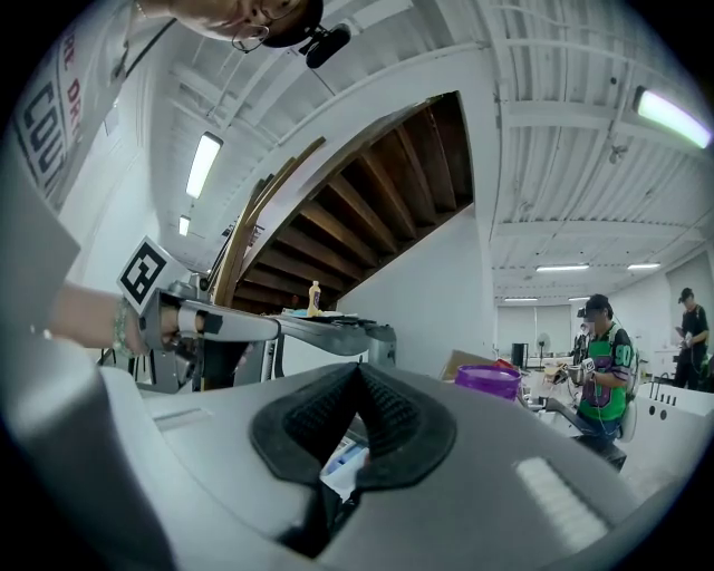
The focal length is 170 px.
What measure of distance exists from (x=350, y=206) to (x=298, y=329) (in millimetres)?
935

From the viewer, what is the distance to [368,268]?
2081 millimetres

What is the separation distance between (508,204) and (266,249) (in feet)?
8.775

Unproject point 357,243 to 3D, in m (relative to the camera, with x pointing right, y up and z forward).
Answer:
(-0.016, 0.364, 1.628)

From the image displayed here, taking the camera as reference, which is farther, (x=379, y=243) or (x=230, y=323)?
(x=379, y=243)

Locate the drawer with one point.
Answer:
[340,467]

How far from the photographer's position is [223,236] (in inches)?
126.19

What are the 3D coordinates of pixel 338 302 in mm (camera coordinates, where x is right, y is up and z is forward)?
(-276, -298, 2230)

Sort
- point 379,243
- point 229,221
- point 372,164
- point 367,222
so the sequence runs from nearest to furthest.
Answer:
point 372,164, point 367,222, point 379,243, point 229,221

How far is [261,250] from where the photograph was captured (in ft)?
3.888

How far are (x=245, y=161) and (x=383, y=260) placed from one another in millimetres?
2046

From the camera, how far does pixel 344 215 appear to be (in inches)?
52.95

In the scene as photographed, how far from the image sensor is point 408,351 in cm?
160.0

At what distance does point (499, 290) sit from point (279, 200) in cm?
572.8

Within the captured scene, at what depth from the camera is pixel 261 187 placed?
1484mm

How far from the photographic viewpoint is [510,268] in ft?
9.956

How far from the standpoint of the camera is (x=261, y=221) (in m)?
1.458

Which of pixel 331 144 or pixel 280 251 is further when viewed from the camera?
pixel 280 251
